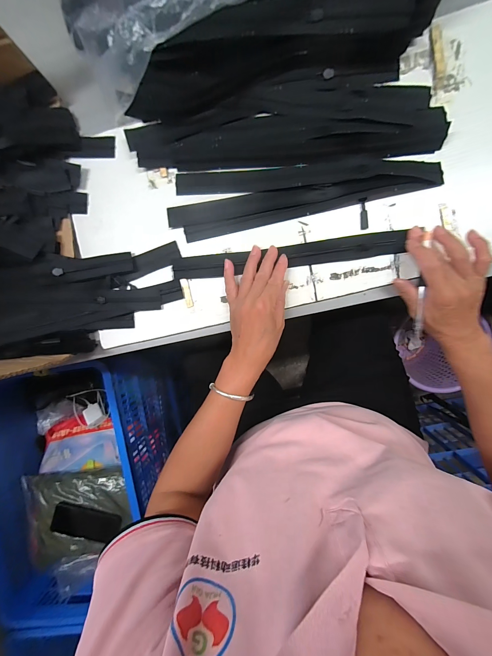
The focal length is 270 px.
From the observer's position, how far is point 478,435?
1.208 feet

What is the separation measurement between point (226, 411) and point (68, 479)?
0.657 metres

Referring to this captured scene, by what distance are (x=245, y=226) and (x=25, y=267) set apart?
31.7 centimetres

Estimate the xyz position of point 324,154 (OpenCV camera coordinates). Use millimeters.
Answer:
(105, -233, 361)

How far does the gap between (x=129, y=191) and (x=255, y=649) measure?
49.7cm

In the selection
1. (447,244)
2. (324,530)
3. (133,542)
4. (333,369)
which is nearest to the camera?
(324,530)

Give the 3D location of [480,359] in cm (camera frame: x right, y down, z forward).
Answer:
(30.8, 4.2, 35.3)

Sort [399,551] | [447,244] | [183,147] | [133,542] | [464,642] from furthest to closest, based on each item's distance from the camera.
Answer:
[183,147] → [447,244] → [133,542] → [399,551] → [464,642]

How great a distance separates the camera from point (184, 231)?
395 mm

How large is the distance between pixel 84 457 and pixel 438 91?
1.055 meters

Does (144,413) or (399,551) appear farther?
(144,413)

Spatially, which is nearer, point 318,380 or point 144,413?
point 318,380

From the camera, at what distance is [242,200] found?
1.264ft

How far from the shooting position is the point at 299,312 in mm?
393

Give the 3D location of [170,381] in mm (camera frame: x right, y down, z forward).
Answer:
(-243, 173, 870)

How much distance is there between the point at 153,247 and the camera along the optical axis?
399 millimetres

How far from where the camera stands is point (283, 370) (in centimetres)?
112.0

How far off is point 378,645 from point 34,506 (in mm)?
881

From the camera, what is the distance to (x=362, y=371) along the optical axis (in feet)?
1.719

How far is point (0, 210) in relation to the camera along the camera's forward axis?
382 mm

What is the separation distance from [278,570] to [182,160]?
1.561 ft

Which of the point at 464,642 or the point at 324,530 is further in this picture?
the point at 324,530

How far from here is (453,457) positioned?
68.8 cm
